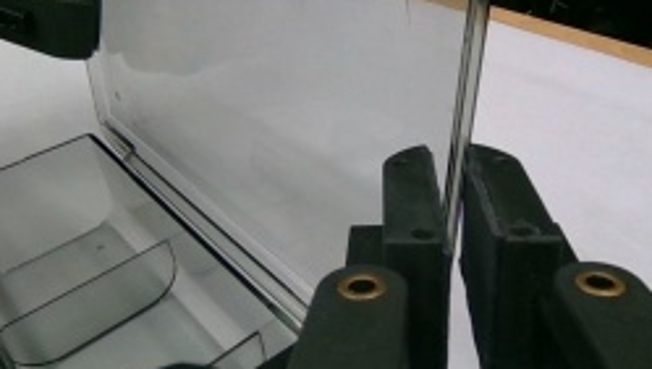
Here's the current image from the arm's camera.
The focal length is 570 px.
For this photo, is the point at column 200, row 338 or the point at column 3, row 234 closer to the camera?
the point at column 200, row 338
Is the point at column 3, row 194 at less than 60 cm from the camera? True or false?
true
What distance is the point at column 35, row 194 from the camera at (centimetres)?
24.0 cm
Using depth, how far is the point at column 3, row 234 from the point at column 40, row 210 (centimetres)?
1.5 cm
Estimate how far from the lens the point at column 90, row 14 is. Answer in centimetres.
21.6 cm
